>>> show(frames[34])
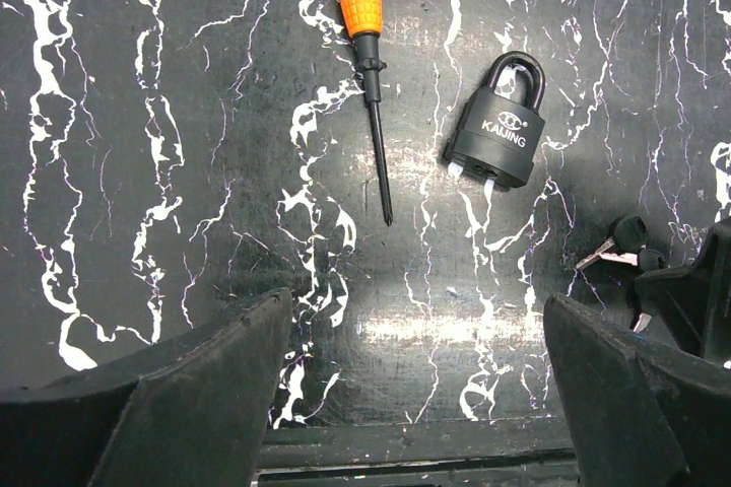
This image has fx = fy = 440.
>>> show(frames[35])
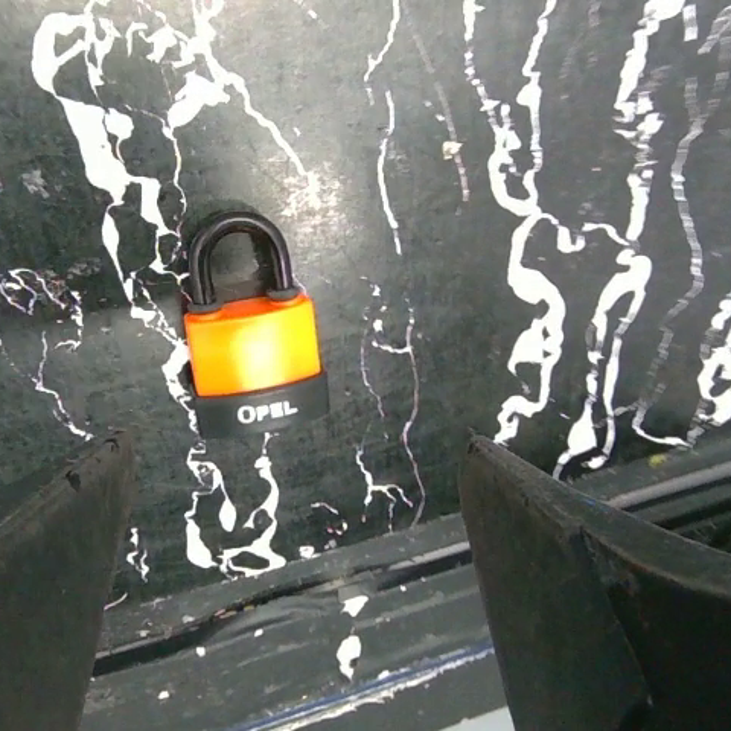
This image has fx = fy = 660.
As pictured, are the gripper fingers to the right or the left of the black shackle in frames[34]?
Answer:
left
